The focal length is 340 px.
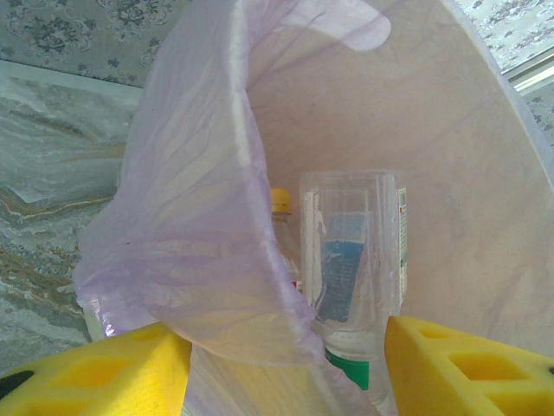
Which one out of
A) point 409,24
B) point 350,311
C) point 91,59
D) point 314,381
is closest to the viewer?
point 314,381

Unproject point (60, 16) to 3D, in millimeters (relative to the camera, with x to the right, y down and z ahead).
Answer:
(-200, -173, 304)

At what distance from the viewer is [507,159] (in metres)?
0.239

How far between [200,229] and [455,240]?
252 millimetres

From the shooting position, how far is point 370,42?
22.8 cm

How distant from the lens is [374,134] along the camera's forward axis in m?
0.286

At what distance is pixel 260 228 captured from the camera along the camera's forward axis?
0.070 meters

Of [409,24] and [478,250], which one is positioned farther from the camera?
[478,250]

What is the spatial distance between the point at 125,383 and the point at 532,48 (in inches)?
27.56

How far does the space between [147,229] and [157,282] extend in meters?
0.014

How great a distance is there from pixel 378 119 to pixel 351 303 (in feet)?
0.523

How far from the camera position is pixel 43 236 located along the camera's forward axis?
29.5 cm

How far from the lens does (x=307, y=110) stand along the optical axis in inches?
11.04

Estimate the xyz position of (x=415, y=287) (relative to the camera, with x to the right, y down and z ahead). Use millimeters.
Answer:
(114, 67, 289)

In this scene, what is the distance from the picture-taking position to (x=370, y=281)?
0.601ft

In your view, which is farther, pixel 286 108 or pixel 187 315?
pixel 286 108

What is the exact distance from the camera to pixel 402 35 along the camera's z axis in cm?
22.1
